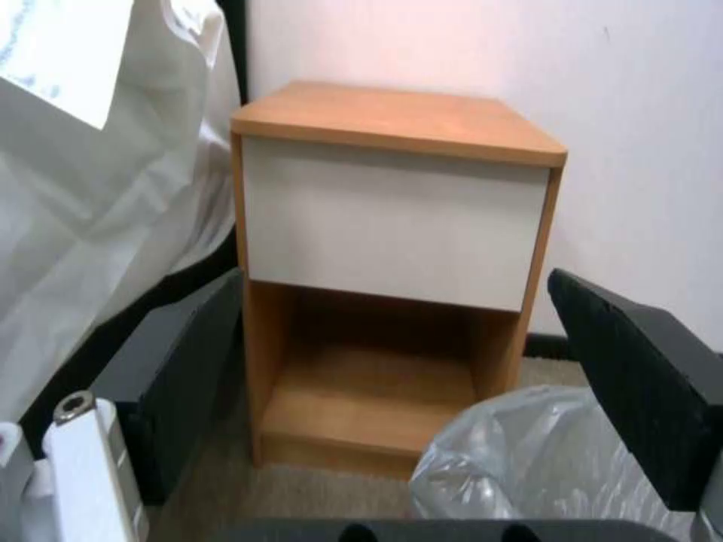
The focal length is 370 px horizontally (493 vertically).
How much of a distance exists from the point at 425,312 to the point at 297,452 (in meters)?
0.371

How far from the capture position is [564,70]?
0.671 meters

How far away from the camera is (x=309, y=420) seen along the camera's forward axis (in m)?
0.620

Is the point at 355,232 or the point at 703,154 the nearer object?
the point at 355,232

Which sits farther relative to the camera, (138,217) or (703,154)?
(703,154)

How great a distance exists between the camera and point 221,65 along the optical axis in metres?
0.569

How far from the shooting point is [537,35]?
0.657m

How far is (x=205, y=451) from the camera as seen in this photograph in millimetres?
622

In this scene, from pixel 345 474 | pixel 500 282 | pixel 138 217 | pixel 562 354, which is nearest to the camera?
pixel 138 217

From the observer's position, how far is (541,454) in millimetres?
386

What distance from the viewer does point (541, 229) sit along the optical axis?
43.9 centimetres

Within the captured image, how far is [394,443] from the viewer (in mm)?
595

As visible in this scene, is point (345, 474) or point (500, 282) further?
point (345, 474)

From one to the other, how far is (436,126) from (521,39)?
0.356m

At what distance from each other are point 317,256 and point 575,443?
0.336m

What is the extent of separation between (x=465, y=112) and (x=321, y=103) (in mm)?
213

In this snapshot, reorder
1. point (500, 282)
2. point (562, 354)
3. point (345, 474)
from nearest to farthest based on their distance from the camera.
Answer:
point (500, 282)
point (345, 474)
point (562, 354)

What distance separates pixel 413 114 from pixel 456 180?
0.383ft

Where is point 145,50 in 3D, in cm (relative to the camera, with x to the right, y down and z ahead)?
(-15.0, -11.4, 24.9)

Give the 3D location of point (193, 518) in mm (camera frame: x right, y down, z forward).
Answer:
(-258, 282, 549)

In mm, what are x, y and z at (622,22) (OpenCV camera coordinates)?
(457, -328, 638)

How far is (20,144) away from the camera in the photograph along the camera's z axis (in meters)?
0.209

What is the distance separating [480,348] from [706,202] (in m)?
0.525
